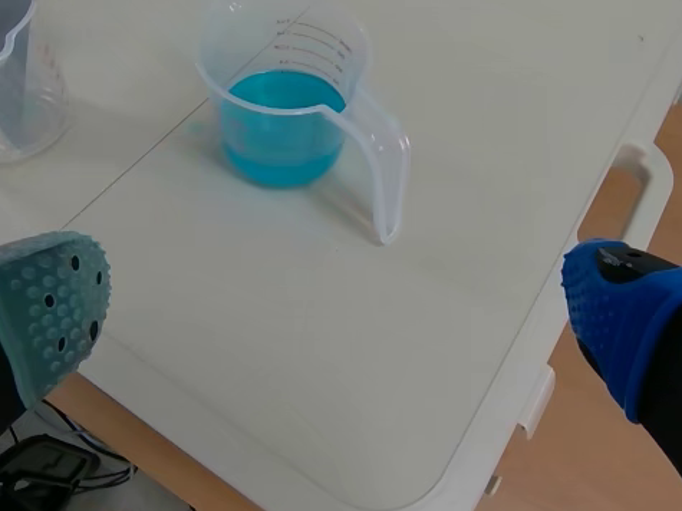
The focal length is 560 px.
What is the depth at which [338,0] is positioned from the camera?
0.431 meters

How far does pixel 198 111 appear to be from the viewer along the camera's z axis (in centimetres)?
37.7

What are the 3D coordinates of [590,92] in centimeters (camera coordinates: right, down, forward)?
(18.6, -12.2, 40.1)

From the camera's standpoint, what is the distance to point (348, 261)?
0.331 metres

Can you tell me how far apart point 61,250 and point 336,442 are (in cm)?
21.3

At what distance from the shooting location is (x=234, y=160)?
1.128ft

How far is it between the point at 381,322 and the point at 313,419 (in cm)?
6.4

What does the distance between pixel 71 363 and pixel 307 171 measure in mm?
251

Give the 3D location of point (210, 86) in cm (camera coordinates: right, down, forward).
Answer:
(-6.5, -8.4, 28.4)

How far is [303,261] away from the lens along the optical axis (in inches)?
12.98

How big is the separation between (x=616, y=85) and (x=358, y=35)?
222 mm

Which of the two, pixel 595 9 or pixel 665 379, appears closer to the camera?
pixel 665 379

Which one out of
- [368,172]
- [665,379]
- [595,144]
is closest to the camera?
[665,379]

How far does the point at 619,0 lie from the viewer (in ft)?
1.467

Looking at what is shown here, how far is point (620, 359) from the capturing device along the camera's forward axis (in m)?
0.092

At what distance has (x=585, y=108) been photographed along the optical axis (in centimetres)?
39.3

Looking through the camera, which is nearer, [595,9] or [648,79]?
[648,79]

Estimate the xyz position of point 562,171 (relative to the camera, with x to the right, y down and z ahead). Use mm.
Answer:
(149, -57, 367)

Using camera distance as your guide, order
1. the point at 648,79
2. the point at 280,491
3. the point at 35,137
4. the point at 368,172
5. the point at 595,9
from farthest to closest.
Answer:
the point at 595,9
the point at 648,79
the point at 35,137
the point at 368,172
the point at 280,491

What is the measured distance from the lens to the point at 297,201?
1.142 ft

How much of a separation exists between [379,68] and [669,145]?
0.392m

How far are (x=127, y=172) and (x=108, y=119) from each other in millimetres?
46

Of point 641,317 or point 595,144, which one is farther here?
point 595,144
